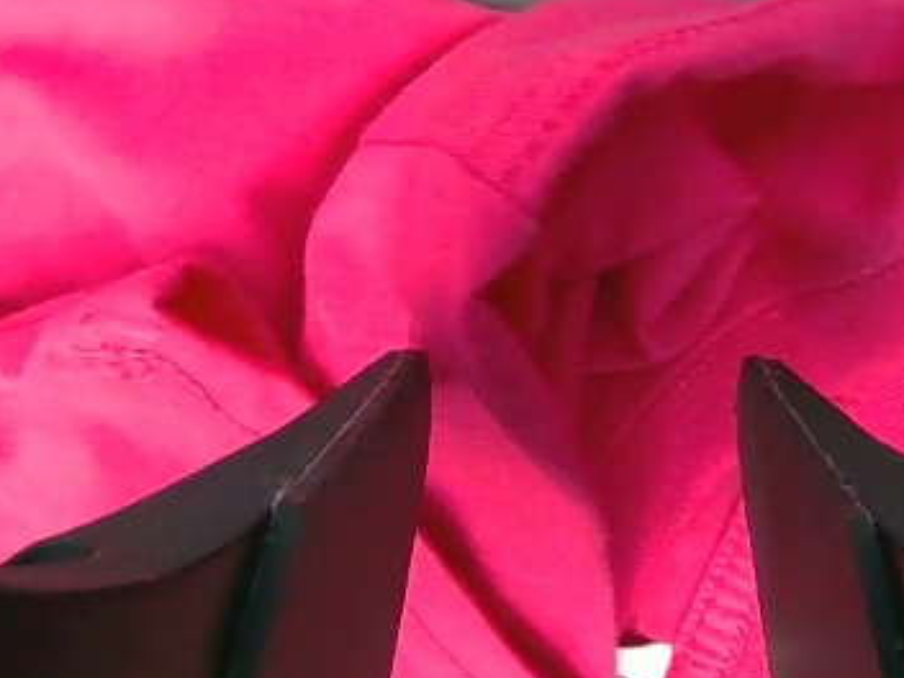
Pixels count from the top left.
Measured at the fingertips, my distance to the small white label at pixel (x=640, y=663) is 6 cm.
